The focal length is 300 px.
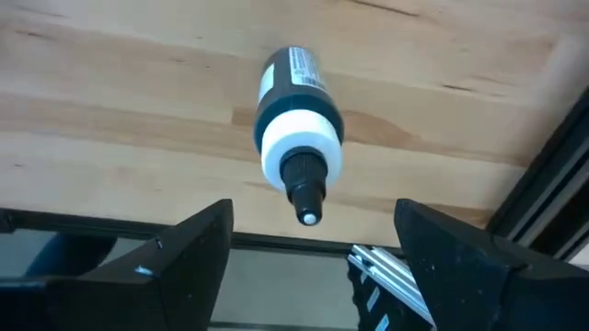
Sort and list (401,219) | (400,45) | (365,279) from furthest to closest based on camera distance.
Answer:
(365,279)
(400,45)
(401,219)

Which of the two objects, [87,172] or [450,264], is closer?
[450,264]

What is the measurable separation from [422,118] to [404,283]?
13.6cm

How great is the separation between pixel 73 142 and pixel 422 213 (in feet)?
0.70

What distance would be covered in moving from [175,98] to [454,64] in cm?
16.8

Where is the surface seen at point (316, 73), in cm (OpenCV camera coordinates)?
(1.0, -4.1, 13.3)

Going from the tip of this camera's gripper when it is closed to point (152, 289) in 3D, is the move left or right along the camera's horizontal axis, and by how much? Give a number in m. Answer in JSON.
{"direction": "left", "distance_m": 0.037}

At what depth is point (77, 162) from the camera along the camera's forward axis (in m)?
0.20

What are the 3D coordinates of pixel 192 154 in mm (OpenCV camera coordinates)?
(-69, -7, 203)

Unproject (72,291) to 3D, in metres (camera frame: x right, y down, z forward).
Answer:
(-0.029, 0.016, 0.038)

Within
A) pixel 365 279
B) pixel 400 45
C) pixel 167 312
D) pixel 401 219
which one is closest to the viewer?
pixel 167 312

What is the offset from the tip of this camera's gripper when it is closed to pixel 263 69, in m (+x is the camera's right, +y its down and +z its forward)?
(-0.028, -0.073, 0.062)

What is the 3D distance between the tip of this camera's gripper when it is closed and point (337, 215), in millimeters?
134

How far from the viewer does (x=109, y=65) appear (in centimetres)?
16.9

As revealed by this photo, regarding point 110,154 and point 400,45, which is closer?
point 400,45

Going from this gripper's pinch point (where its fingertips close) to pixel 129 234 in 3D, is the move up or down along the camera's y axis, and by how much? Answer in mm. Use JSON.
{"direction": "down", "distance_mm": 38}

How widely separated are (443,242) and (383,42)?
0.13m

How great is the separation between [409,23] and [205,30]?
11.1 centimetres

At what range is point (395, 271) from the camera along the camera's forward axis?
24.9 centimetres

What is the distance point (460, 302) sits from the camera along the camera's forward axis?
72 millimetres

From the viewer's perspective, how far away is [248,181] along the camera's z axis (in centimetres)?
21.8

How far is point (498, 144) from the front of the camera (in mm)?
209

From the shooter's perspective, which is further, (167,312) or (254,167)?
(254,167)

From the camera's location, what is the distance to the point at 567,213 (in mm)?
233

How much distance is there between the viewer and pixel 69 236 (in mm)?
238

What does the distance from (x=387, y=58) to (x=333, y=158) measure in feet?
0.34

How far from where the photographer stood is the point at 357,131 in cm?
19.9
